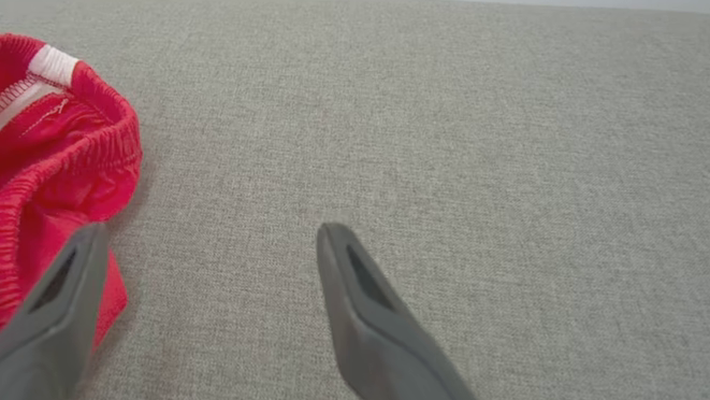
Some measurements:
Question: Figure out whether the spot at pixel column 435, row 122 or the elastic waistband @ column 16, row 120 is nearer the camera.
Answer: Between the elastic waistband @ column 16, row 120 and the spot at pixel column 435, row 122, the one closer to the camera is the elastic waistband @ column 16, row 120.

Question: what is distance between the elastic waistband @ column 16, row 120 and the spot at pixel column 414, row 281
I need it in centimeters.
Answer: The distance separating the elastic waistband @ column 16, row 120 and the spot at pixel column 414, row 281 is roughly 16.6 cm.

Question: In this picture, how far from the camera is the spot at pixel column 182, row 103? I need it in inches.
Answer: The spot at pixel column 182, row 103 has a depth from the camera of 9.7 in.

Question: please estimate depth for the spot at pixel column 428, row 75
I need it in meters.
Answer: The spot at pixel column 428, row 75 has a depth from the camera of 0.287 m.

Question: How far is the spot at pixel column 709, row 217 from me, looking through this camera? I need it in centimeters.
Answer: In camera coordinates, the spot at pixel column 709, row 217 has a depth of 23.9 cm.

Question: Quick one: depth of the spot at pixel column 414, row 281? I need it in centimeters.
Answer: From the viewpoint of this photo, the spot at pixel column 414, row 281 is 19.5 cm away.

